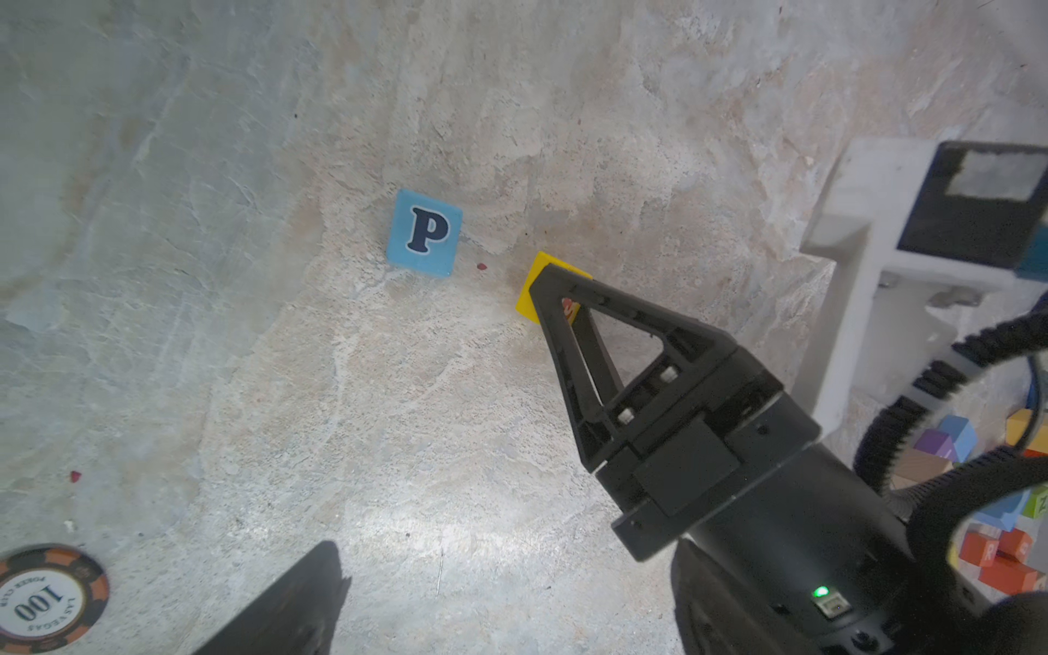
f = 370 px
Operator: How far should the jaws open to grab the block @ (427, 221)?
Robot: 0.028 meters
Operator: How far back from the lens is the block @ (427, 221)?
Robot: 0.156 meters
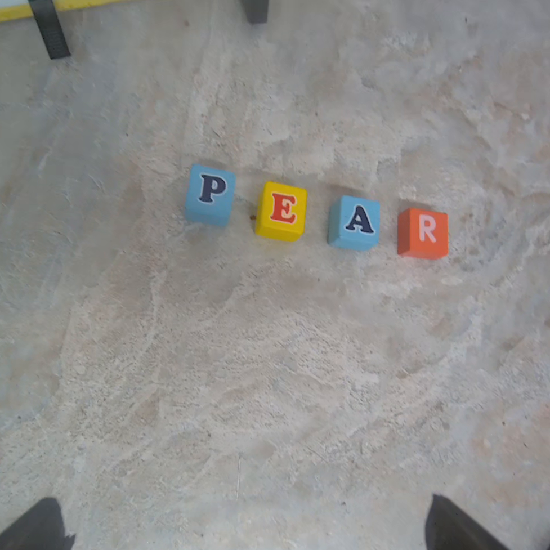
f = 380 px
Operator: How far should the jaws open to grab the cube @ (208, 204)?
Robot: 0.029 meters
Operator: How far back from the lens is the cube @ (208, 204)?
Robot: 0.232 meters
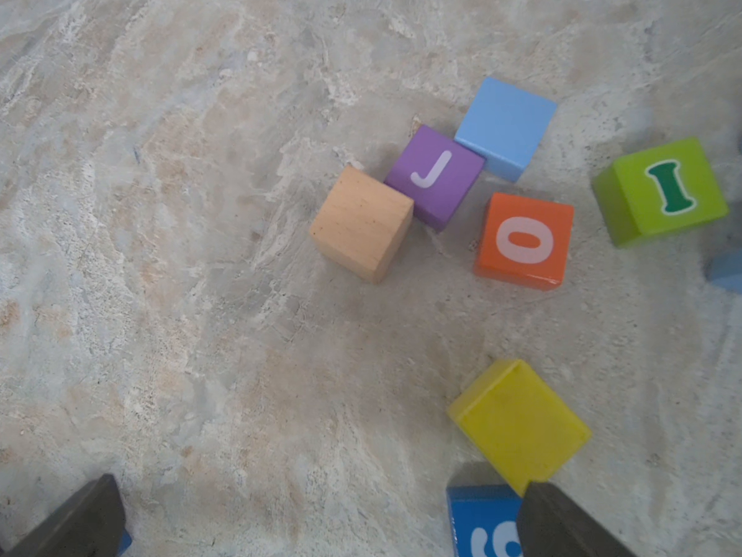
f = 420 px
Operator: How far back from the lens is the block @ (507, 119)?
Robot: 0.169 meters
